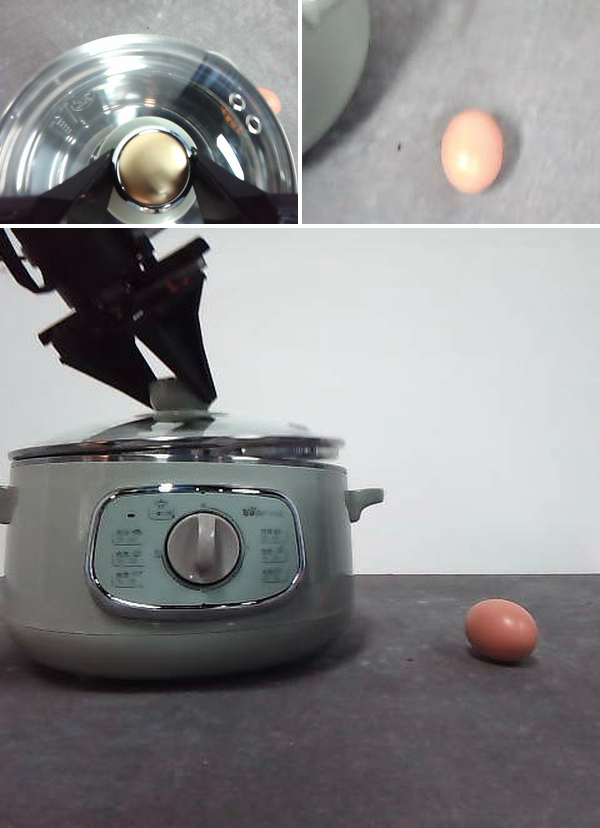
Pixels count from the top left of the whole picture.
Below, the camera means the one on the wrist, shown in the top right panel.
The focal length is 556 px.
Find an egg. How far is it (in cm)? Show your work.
Pixel: (472, 150)
Edge pixels: (472, 109), (472, 193)
Size in the image = 193 - 109 = 84 px
Actual size ≈ 5.8 cm
Depth = focal length × actual size / size in the image = 556 × 5.8 / 84 = 38.4 cm
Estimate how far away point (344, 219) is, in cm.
40.4
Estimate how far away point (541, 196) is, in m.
0.383
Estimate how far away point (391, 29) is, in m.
0.466
